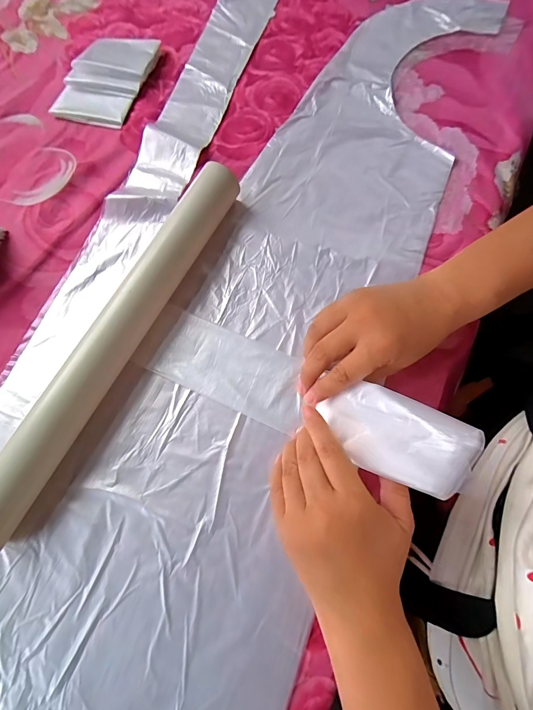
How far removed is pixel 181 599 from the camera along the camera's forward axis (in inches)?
9.81

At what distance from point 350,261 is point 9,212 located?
343mm

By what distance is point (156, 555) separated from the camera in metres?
0.257

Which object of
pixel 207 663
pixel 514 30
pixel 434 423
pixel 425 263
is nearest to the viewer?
pixel 434 423

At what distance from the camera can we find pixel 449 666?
0.868ft

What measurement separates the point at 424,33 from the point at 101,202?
405mm

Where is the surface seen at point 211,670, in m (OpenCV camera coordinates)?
(-0.038, 0.220, 0.237)

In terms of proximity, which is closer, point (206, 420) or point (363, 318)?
point (363, 318)

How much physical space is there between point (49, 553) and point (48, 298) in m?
0.216

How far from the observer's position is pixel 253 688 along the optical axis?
234mm

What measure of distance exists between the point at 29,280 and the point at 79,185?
0.365 ft

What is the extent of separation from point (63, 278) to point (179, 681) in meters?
0.338

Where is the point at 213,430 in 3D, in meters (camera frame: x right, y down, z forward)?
(-0.044, 0.062, 0.282)

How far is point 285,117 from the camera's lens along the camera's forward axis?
0.367 m

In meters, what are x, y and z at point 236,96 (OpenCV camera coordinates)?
(-0.033, -0.284, 0.375)

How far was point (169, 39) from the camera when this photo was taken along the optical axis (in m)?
0.397

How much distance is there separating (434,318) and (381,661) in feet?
0.697

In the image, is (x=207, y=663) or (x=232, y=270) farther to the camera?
(x=232, y=270)

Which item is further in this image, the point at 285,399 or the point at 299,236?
the point at 299,236

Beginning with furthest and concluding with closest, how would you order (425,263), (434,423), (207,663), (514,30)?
(514,30), (425,263), (207,663), (434,423)

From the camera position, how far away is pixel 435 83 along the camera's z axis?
0.369m

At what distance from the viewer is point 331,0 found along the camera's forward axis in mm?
409

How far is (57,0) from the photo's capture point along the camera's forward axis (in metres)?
0.422
